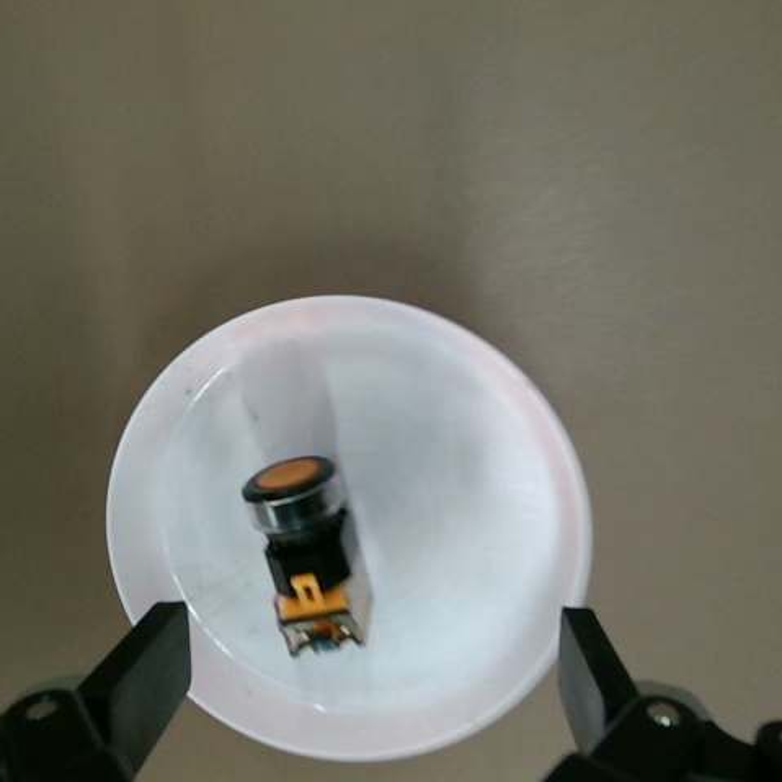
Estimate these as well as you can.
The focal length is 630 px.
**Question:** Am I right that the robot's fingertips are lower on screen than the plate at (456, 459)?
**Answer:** Yes

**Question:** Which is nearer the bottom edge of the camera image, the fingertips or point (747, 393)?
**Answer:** The fingertips

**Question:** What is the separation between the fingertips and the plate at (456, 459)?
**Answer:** Approx. 0.09 meters

